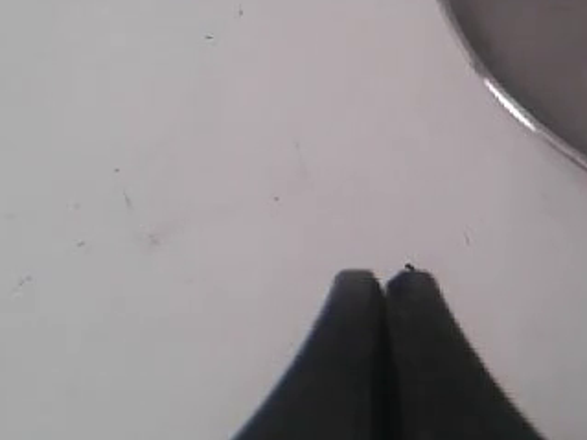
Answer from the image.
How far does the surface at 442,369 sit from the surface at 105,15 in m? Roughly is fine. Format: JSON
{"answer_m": 0.26}
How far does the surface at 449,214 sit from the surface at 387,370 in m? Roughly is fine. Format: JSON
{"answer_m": 0.16}
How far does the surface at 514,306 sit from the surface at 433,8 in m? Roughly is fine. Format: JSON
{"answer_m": 0.12}
